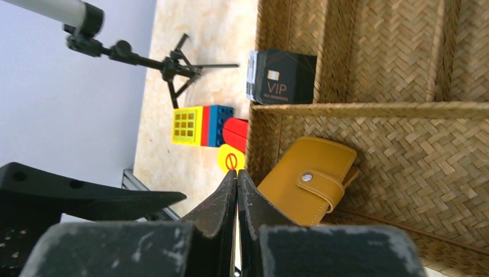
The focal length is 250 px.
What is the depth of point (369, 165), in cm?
24.2
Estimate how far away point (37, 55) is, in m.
0.53
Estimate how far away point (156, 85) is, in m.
0.60
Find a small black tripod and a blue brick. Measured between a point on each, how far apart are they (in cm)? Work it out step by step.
Small black tripod: pixel (82, 42), depth ≈ 30.4 cm
Blue brick: pixel (221, 112), depth ≈ 37.3 cm
Difference in the image plane ≈ 18.4 cm
Depth difference = 37.3 - 30.4 = 6.9 cm
Distance = √(difference in the image plane² + depth difference²) = √(18.4² + 6.9²) = 19.7 cm
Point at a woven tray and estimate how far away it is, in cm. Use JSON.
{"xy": [401, 50], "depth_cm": 22.6}
